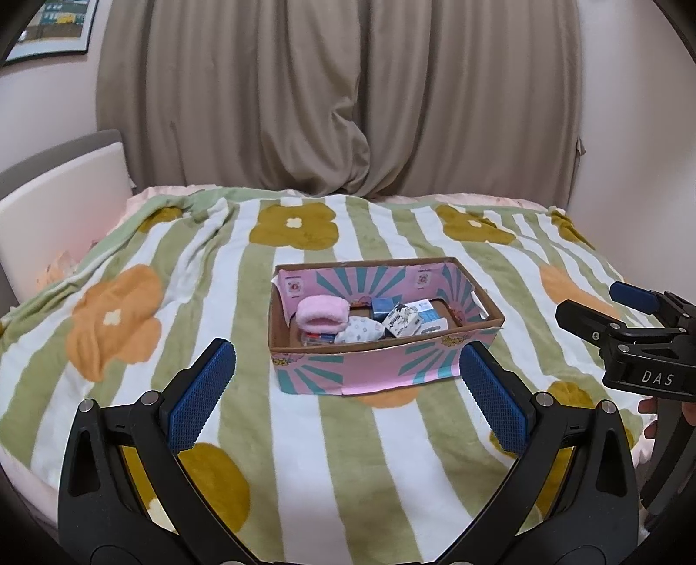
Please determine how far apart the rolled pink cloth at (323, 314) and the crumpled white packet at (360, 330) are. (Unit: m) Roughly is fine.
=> Roughly 0.06 m.
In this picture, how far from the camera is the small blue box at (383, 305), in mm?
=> Roughly 471 mm.
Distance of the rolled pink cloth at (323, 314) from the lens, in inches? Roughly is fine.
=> Approximately 16 in.
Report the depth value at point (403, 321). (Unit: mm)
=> It's roughly 405 mm from the lens.
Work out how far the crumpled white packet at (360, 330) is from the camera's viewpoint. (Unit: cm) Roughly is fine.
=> It's roughly 41 cm from the lens.
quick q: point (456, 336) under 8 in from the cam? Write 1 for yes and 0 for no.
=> 0
